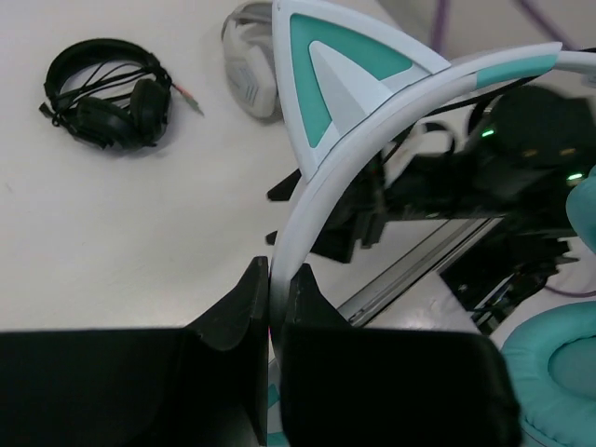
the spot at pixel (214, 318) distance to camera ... 3 in
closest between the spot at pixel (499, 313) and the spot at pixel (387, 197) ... the spot at pixel (387, 197)
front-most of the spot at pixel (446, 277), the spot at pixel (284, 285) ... the spot at pixel (284, 285)
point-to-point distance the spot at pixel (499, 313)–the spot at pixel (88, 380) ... 25 in
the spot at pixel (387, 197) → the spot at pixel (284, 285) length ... 7 in
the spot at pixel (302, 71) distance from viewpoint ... 4 in
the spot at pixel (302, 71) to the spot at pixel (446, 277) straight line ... 21 in
